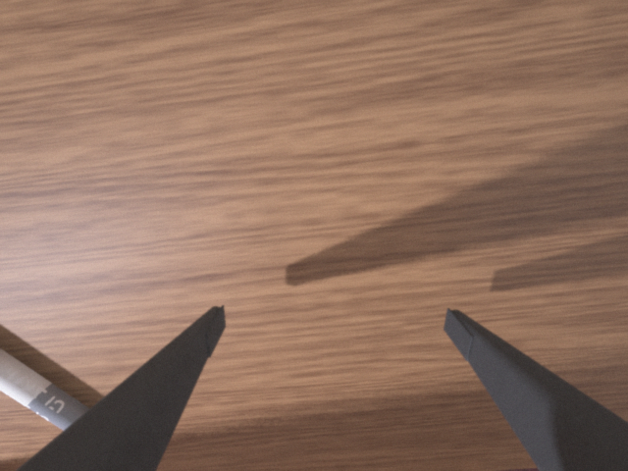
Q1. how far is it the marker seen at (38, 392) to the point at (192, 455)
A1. 3.4 inches

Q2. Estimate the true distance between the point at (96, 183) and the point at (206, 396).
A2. 4.7 inches

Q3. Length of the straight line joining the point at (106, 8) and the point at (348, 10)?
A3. 3.4 inches

